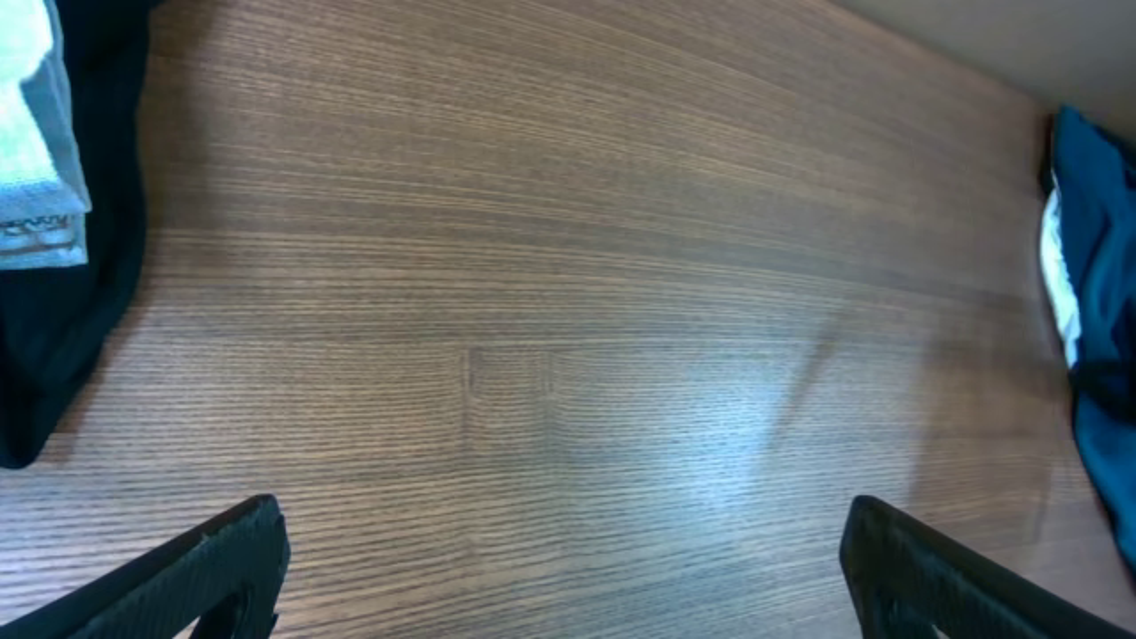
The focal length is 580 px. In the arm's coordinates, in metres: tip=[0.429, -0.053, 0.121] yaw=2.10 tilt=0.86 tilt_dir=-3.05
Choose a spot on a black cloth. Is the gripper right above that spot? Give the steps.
Black cloth: at (61, 302)
Spot straight below the gripper: (401, 508)
Gap right in the picture ≈ -0.105 m
Gap up in the picture ≈ 0.054 m
Picture right, in the arm's axes = (cos(yaw), sin(yaw)) = (cos(2.10), sin(2.10)) = (-0.505, 0.863)
Picture up, in the arm's axes = (-sin(yaw), cos(yaw)) = (-0.863, -0.505)
Move = gap right × picture right + gap up × picture up = -0.105 × (-0.505, 0.863) + 0.054 × (-0.863, -0.505) = (0.006, -0.118) m
Goal = tip + move = (0.429, -0.053) + (0.006, -0.118) = (0.435, -0.171) m
Length of the move = √(0.006² + (-0.118)²) = 0.118 m
Lined up (within 0.02 m)? 0.118 ≥ 0.02, so no
